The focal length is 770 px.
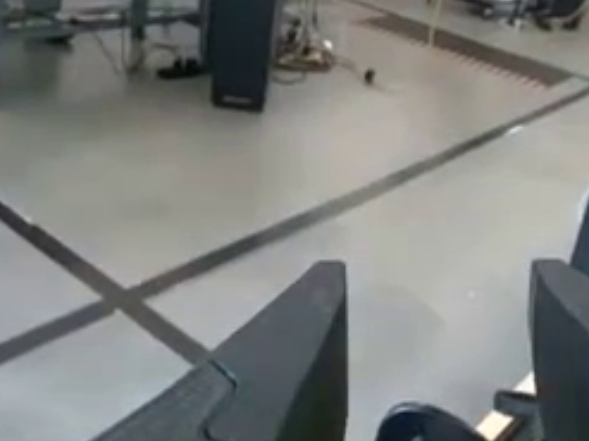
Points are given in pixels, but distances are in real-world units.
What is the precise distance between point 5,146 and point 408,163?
162.2 cm

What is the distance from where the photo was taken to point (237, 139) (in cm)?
337.0

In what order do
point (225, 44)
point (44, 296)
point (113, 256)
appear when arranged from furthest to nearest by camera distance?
1. point (225, 44)
2. point (113, 256)
3. point (44, 296)

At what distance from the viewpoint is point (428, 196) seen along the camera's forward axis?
3087mm

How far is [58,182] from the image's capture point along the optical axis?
2.84m

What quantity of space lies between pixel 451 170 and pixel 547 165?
0.54 meters

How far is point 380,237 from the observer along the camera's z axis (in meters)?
2.77

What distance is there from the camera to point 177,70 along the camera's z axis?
398.0 centimetres

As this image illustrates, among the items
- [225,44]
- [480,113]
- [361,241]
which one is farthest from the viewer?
[480,113]

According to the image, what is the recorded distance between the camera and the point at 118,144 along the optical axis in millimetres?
3168

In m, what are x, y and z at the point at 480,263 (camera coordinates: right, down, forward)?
(0.654, 0.149, 2.668)

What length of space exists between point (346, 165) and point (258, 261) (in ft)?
2.97

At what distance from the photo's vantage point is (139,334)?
212.3 cm

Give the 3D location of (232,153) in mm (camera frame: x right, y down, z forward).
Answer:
(-247, -280, 3236)

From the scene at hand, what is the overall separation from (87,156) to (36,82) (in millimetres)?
825

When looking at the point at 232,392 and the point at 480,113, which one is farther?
the point at 480,113

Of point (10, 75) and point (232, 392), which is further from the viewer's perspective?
point (10, 75)

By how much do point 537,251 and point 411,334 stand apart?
797 millimetres

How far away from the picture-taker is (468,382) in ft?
6.85

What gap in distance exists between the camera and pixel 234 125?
3.50m

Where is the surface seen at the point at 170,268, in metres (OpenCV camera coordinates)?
(-0.371, 0.142, 2.435)

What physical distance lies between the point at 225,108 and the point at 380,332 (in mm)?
1740

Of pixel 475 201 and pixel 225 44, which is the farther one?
pixel 225 44
